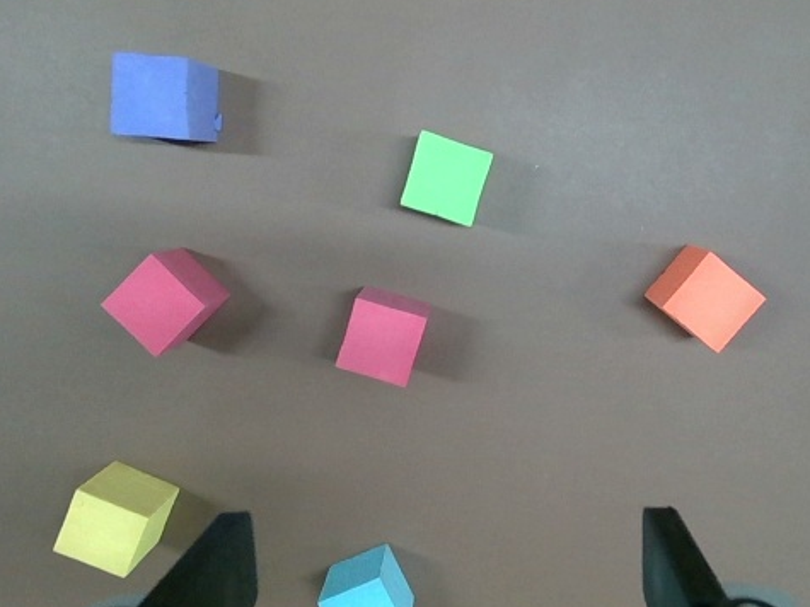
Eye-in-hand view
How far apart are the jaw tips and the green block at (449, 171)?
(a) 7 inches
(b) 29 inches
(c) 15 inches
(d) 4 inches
c
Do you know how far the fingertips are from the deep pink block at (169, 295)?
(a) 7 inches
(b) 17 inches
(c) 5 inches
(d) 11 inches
b
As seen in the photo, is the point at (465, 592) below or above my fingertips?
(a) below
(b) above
a
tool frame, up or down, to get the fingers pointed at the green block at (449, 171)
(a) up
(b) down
a
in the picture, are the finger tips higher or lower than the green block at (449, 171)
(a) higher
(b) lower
b
